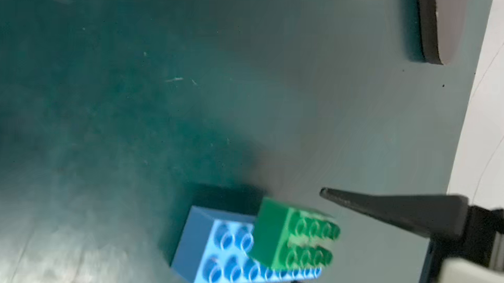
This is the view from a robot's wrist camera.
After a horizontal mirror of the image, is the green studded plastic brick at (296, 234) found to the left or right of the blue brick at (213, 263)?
Left

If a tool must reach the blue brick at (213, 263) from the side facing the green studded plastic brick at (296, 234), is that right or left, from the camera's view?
Right

